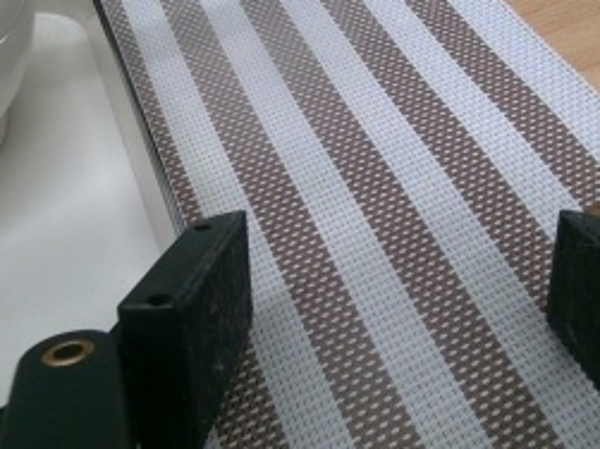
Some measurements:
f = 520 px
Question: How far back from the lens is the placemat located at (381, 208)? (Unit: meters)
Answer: It's 0.120 meters away.

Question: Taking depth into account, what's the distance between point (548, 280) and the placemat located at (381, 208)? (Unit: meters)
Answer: ~0.040 meters

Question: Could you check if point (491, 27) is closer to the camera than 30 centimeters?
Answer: Yes.

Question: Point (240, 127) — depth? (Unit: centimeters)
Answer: 13.9 centimeters, roughly.

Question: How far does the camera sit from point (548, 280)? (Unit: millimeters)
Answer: That's 106 millimeters.

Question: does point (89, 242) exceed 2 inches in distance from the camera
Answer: Yes.

